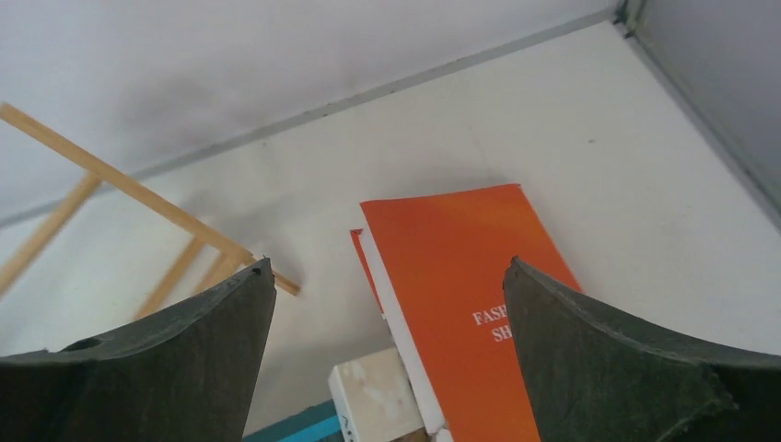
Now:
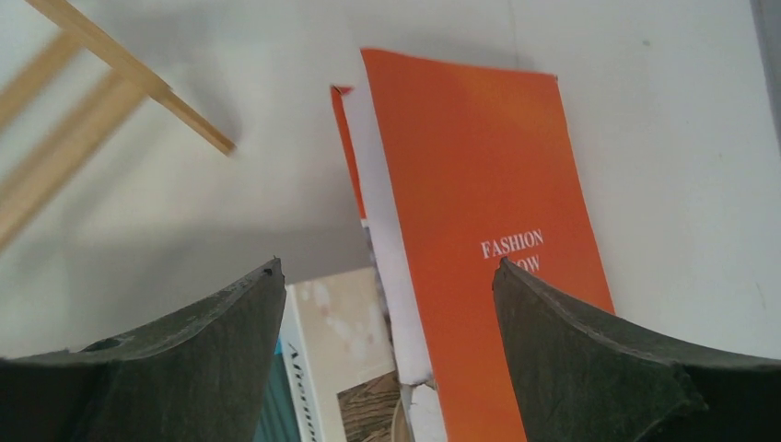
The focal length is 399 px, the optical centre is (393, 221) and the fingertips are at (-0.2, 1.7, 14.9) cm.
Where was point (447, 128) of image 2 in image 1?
[431, 239]
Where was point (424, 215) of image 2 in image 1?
[420, 300]
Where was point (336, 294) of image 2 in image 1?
[369, 369]
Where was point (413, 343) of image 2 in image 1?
[427, 396]
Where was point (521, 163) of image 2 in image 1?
[499, 251]
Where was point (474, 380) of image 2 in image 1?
[482, 422]
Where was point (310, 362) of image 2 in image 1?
[355, 423]
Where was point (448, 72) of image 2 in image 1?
[426, 203]
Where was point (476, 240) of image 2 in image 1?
[468, 312]
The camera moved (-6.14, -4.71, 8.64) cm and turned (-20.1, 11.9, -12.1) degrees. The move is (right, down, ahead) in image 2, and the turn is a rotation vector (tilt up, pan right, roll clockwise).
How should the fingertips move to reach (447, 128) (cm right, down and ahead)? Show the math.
Same point in image 1: (431, 239)
Lens distortion: small
Without the rotation = (431, 239) rotated by (20.1, -11.9, 12.1) degrees = (358, 95)
Parallax in x = 358 - 447 = -89 px
Pixels from centre = 358 - 393 = -35 px
Depth = (focal length · move right - pixels from centre · move ahead) / parallax = (399 · (-6.14) - (-35) · 8.64) / (-89) = (-2449.86 - (-302.4)) / (-89) = -2147.46 / (-89) = 24.1 cm
Right of the camera = (x - centre x) · depth / focal length = (447 - 393) · 24.1 / 399 = 3.3 cm
Down from the camera = (y - centre y) · depth / focal length = (128 - 221) · 24.1 / 399 = -5.6 cm
From the fingertips = (right, down, depth) - fingertips = (3.3, -5.6, 24.1) - (-0.2, 1.7, 14.9) = (3.5, -7.3, 9.2) cm
Between the fingers? no
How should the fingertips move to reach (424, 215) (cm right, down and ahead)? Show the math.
Same point in image 1: (420, 300)
Lens distortion: small
Without the rotation = (420, 300) rotated by (20.1, -11.9, 12.1) degrees = (334, 154)
Parallax in x = 334 - 424 = -90 px
Pixels from centre = 334 - 393 = -59 px
Depth = (focal length · move right - pixels from centre · move ahead) / parallax = (399 · (-6.14) - (-59) · 8.64) / (-90) = (-2449.86 - (-509.76)) / (-90) = -1940.1 / (-90) = 21.6 cm
Right of the camera = (x - centre x) · depth / focal length = (424 - 393) · 21.6 / 399 = 1.7 cm
Down from the camera = (y - centre y) · depth / focal length = (215 - 221) · 21.6 / 399 = -0.3 cm
From the fingertips = (right, down, depth) - fingertips = (1.7, -0.3, 21.6) - (-0.2, 1.7, 14.9) = (1.9, -2.0, 6.7) cm
Between the fingers? no
